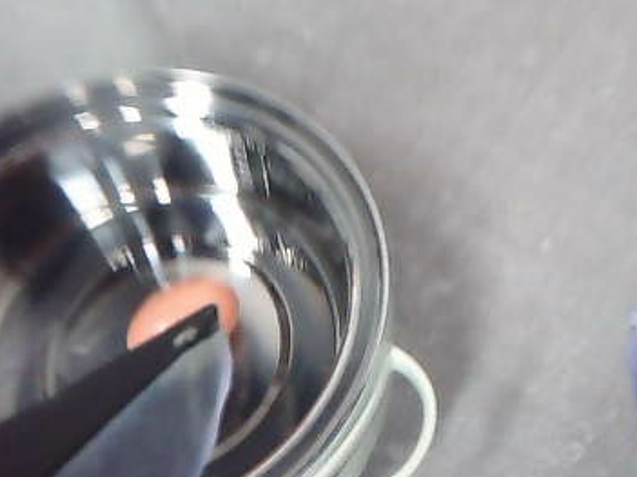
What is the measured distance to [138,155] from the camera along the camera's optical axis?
17.90 inches

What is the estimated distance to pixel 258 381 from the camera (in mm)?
471

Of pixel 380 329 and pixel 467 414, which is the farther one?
pixel 467 414

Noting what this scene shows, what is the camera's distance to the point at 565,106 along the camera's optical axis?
22.86 inches

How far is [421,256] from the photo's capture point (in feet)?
1.75

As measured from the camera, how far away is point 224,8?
63.8 centimetres

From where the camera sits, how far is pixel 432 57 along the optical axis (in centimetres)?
60.7

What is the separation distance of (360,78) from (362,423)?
30.4cm

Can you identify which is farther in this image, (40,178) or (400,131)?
(400,131)

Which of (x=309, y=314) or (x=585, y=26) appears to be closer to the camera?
(x=309, y=314)

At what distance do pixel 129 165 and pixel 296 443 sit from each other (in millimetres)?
186

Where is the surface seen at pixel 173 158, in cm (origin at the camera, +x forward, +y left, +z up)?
(45.4, 7.7, 4.4)

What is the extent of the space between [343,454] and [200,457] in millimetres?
255

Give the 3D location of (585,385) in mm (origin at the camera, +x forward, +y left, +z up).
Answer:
(490, -161, -90)

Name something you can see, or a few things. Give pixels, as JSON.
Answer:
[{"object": "egg", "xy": [171, 312]}]

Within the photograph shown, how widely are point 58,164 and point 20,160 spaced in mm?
18

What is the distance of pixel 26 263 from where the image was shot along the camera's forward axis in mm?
461

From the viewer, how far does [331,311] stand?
1.519 ft
